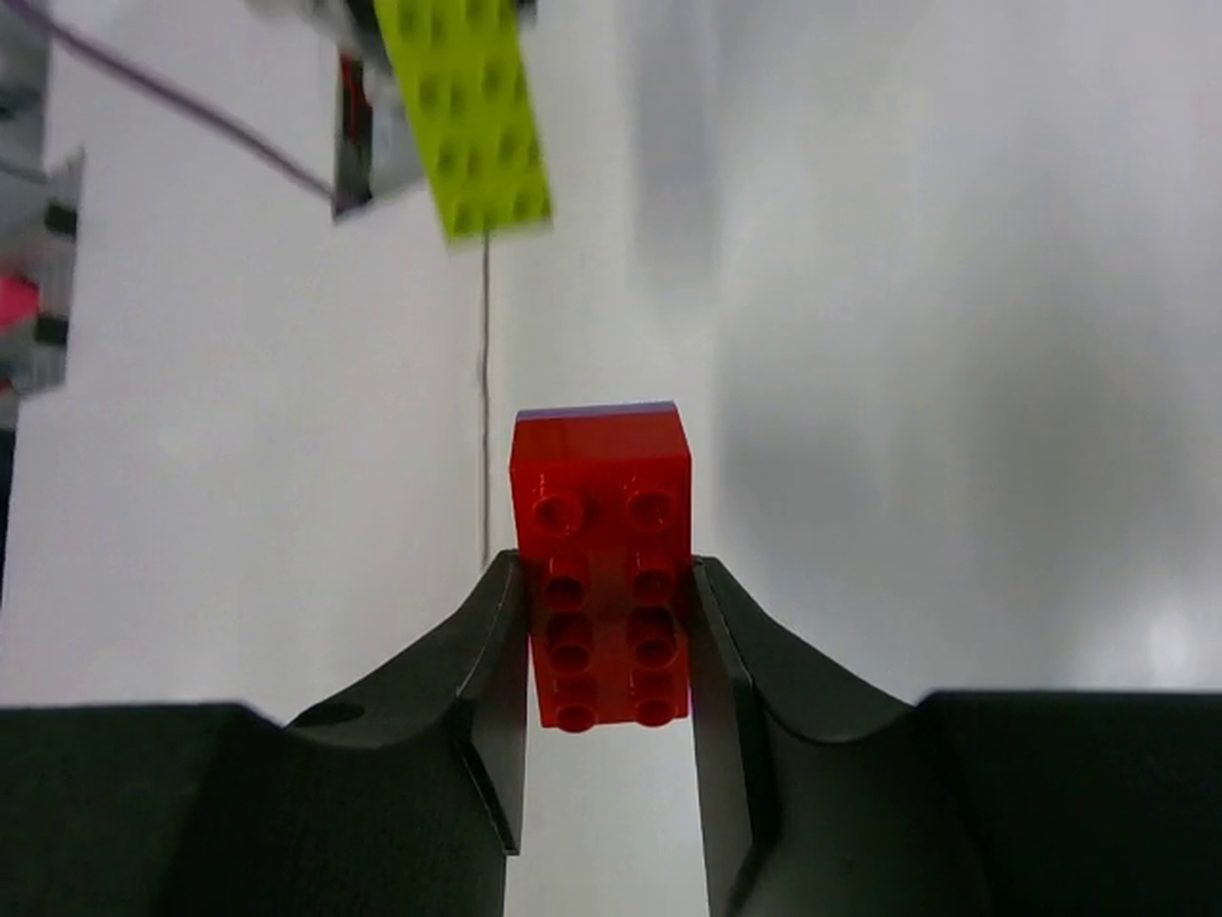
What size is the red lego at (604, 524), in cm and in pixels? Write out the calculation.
Real span ≈ 6.6 cm
Edge pixels: (596, 407), (618, 721)
Apparent span = √((618 - 596)² + (721 - 407)²) = 315 px
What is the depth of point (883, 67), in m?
0.306
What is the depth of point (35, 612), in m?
0.657
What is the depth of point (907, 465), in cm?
28.4
